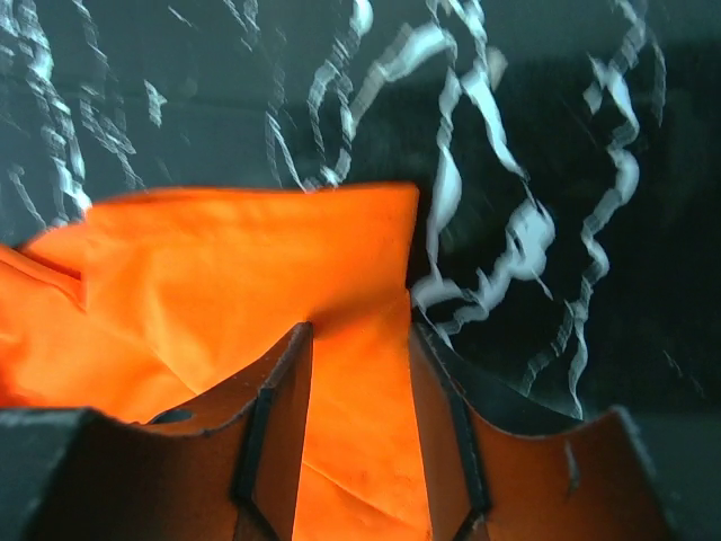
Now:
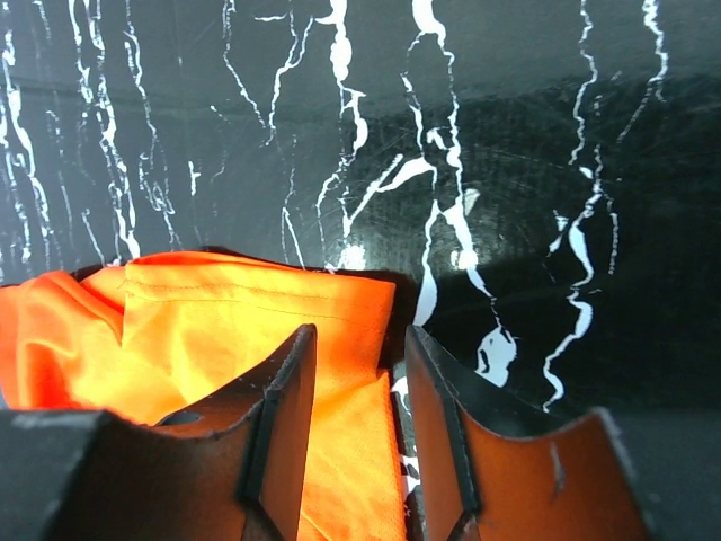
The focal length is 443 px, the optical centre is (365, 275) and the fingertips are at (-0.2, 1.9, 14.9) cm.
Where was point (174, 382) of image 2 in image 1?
[148, 345]
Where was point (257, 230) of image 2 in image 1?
[240, 150]
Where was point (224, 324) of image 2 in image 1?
[208, 269]
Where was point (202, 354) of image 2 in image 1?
[181, 308]
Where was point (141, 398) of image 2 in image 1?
[108, 369]
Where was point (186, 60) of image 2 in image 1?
out of view
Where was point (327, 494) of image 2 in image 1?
[339, 441]
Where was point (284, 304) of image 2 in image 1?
[282, 236]
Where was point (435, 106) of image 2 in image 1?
out of view
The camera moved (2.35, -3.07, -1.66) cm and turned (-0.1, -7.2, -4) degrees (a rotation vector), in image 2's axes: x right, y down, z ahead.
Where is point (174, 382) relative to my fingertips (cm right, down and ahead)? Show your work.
Same point in image 1: (148, 345)
Lens distortion: small
Without the rotation = (148, 345) rotated by (0.1, 7.2, 4) degrees = (209, 328)
Parallax in y = 328 - 382 = -54 px
Pixels from centre = 328 - 275 = 53 px
Depth = (focal length * move down - pixels from centre * move ahead) / parallax = (443 * (-3.07) - 53 * (-1.66)) / (-54) = (-1360.01 - (-87.98)) / (-54) = -1272.03 / (-54) = 23.6 cm
Right of the camera = (x - centre x) * depth / focal length = (174 - 365) * 23.6 / 443 = -10.2 cm
Down from the camera = (y - centre y) * depth / focal length = (382 - 275) * 23.6 / 443 = 5.7 cm
From the fingertips = (right, down, depth) - fingertips = (-10.2, 5.7, 23.6) - (-0.2, 1.9, 14.9) = (-10.0, 3.8, 8.7) cm
If I closed now, would that point be between the fingertips? no
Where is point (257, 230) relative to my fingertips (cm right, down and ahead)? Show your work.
Same point in image 1: (240, 150)
Lens distortion: small
Without the rotation = (240, 150) rotated by (0.1, 7.2, 4) degrees = (307, 146)
Parallax in y = 146 - 230 = -84 px
Pixels from centre = 146 - 275 = -129 px
Depth = (focal length * move down - pixels from centre * move ahead) / parallax = (443 * (-3.07) - (-129) * (-1.66)) / (-84) = (-1360.01 - 214.14) / (-84) = -1574.15 / (-84) = 18.7 cm
Right of the camera = (x - centre x) * depth / focal length = (257 - 365) * 18.7 / 443 = -4.6 cm
Down from the camera = (y - centre y) * depth / focal length = (230 - 275) * 18.7 / 443 = -1.9 cm
From the fingertips = (right, down, depth) - fingertips = (-4.6, -1.9, 18.7) - (-0.2, 1.9, 14.9) = (-4.4, -3.8, 3.8) cm
If I closed now, would that point be between the fingertips? no
